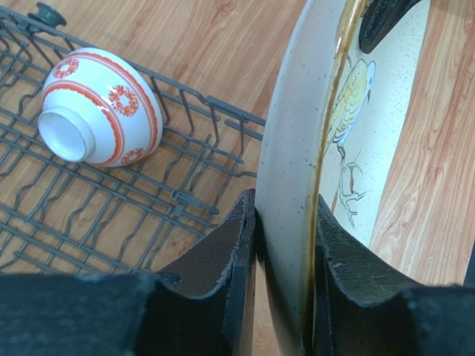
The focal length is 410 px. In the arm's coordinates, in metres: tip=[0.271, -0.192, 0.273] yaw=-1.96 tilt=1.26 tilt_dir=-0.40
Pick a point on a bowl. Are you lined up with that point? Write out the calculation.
Bowl: pixel (101, 117)
Spot straight below the gripper: (282, 204)
Offset right in the picture ≈ -0.146 m
Offset up in the picture ≈ 0.110 m
Picture right, in the arm's axes = (cos(yaw), sin(yaw)) = (cos(-1.96), sin(-1.96)) = (-0.379, -0.925)
Picture up, in the arm's axes = (-sin(yaw), cos(yaw)) = (0.925, -0.379)
Move = offset right · picture right + offset up · picture up = -0.146 · (-0.379, -0.925) + 0.110 · (0.925, -0.379) = (0.157, 0.093) m
Goal = tip + move = (0.271, -0.192) + (0.157, 0.093) = (0.428, -0.099) m
Length of the move = √(0.157² + 0.093²) = 0.182 m
Lined up (within 0.02 m)? 0.182 ≥ 0.02, so no
